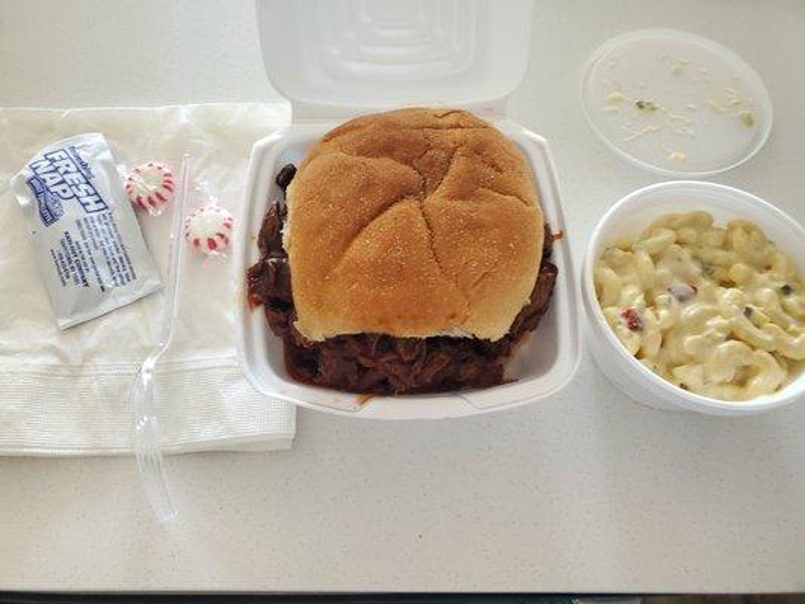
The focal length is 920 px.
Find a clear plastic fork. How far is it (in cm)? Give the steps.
Position in the image: (148, 373)
Endpoints: (157, 518), (185, 156)
Apparent size = √((185 - 157)² + (518 - 156)²) = 363 px
True size ≈ 15.3 cm
Distance = focal length × true size / apparent size = 920 × 15.3 / 363 = 38.8 cm
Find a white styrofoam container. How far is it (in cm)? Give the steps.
Position in the image: (639, 221)
Endpoints: (660, 408), (700, 181)
Apparent size = √((700 - 660)² + (408 - 181)²) = 230 px
True size ≈ 10.3 cm
Distance = focal length × true size / apparent size = 920 × 10.3 / 230 = 41.2 cm
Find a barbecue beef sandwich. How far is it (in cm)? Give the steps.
Position in the image: (405, 254)
Endpoints: (284, 342), (529, 169)
Apparent size = √((529 - 284)² + (342 - 169)²) = 300 px
True size ≈ 11.5 cm
Distance = focal length × true size / apparent size = 920 × 11.5 / 300 = 35.3 cm
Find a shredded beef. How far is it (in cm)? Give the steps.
Position in the image: (375, 348)
Endpoints: (251, 302), (505, 360)
Apparent size = √((505 - 251)² + (360 - 302)²) = 261 px
True size ≈ 10.2 cm
Distance = focal length × true size / apparent size = 920 × 10.2 / 261 = 36.0 cm
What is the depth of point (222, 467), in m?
0.40
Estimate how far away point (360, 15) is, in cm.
40.7
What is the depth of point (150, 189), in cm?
43.3
